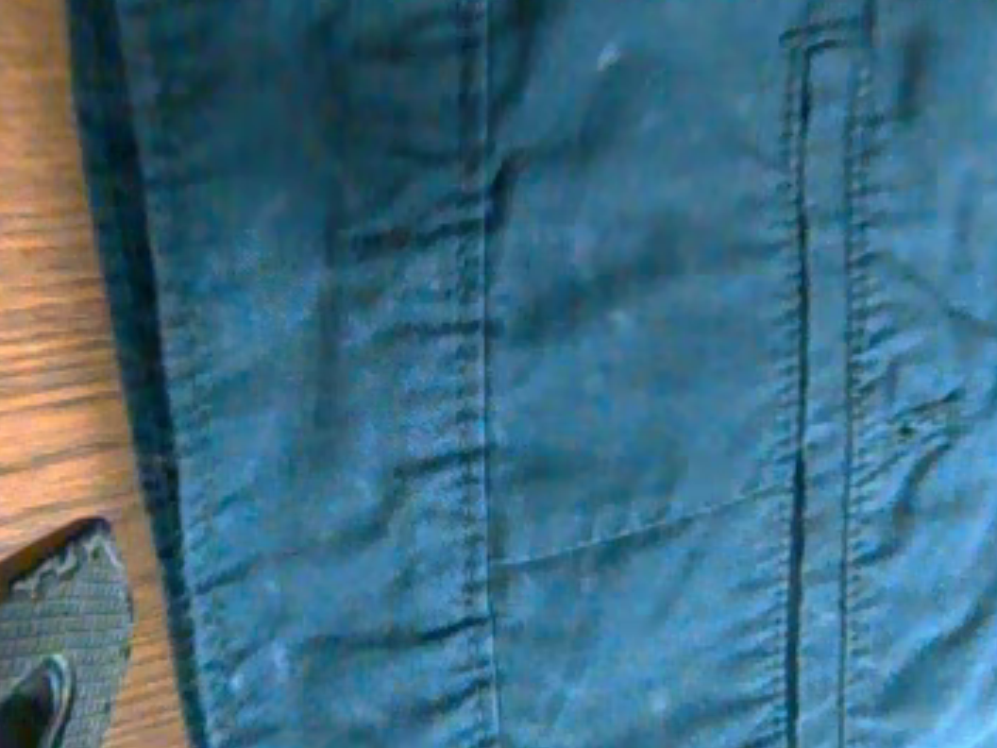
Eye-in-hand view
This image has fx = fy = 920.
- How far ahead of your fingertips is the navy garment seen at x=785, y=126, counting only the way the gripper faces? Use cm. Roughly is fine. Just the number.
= 9
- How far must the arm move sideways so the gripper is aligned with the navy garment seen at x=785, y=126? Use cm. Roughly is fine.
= right by 4
